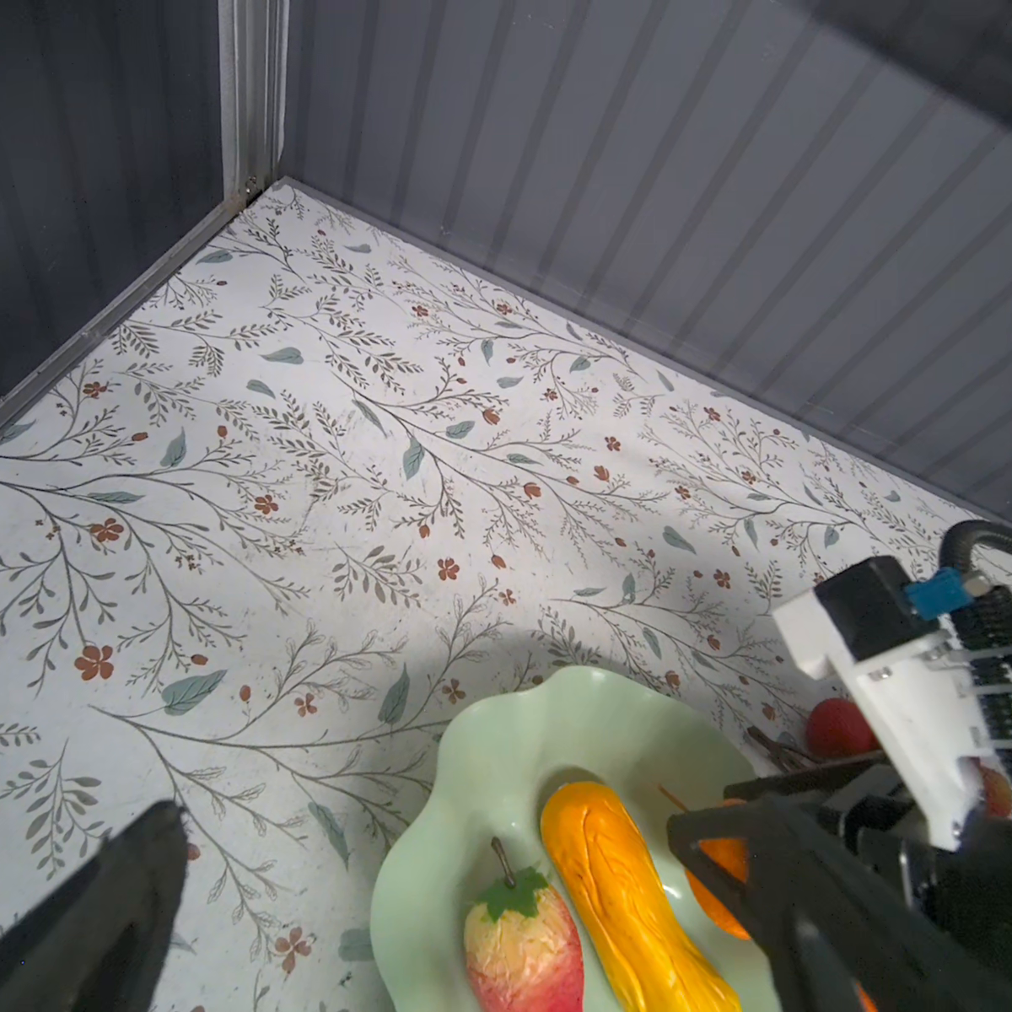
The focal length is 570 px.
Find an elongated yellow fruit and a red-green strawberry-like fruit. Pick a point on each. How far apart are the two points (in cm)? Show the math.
Elongated yellow fruit: at (659, 971), depth ≈ 26.0 cm
Red-green strawberry-like fruit: at (524, 946), depth ≈ 24.1 cm
Gap in the image plane ≈ 6.8 cm
Depth gap = 26.0 − 24.1 = 1.9 cm
Distance = √(gap in the image plane² + depth gap²) = √(6.8² + 1.9²) = 7.1 cm
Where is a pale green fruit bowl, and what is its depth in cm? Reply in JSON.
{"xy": [591, 725], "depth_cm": 32.1}
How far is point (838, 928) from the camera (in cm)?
7.3
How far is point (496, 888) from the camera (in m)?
0.264
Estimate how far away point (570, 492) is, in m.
0.468
